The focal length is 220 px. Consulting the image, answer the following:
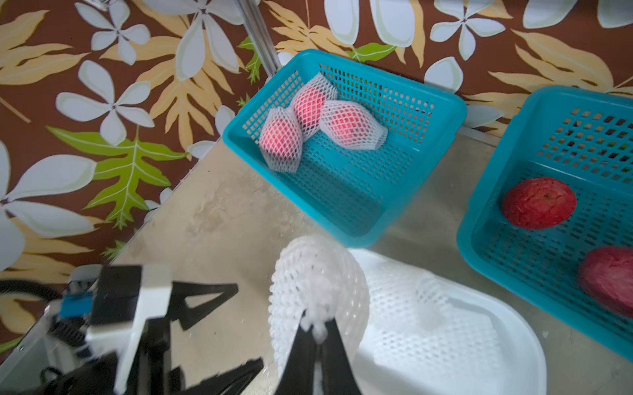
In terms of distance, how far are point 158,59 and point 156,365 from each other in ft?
1.730

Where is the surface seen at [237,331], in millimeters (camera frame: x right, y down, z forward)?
(-130, 212, 374)

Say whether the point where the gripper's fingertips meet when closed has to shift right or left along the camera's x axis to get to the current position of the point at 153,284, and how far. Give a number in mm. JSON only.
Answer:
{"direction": "left", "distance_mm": 123}

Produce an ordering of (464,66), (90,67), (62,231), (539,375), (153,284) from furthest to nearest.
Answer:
(62,231), (90,67), (464,66), (539,375), (153,284)

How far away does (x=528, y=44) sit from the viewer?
0.956 ft

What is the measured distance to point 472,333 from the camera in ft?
0.946

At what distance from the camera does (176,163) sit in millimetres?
595

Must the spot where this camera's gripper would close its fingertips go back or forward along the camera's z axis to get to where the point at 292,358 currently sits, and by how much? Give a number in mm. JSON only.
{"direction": "back", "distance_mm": 28}

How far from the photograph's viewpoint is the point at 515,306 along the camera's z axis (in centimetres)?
29.2

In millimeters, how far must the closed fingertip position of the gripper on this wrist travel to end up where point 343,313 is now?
15

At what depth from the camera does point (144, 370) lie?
0.192m

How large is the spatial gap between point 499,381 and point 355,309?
297 mm

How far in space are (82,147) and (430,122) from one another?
652mm

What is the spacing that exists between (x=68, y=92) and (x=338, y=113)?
0.479 m

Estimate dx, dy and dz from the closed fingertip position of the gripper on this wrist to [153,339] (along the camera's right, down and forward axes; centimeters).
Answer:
(-15.1, 7.3, 11.0)

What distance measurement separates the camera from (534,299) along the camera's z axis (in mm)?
209

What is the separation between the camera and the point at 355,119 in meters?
0.404

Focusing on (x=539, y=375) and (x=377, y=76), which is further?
(x=377, y=76)

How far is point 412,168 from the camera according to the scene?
1.334 feet

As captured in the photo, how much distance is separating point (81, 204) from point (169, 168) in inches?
7.14

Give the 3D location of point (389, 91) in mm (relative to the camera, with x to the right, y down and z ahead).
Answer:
(130, -172, 389)

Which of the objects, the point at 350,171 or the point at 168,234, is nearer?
the point at 350,171

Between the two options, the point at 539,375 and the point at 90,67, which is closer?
the point at 539,375

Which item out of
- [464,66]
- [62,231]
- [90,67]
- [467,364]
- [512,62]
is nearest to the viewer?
[467,364]

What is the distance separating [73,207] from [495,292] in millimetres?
778

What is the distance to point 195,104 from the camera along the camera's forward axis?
1.858 ft

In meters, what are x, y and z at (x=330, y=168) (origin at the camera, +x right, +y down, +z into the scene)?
(0.031, -0.053, 0.455)
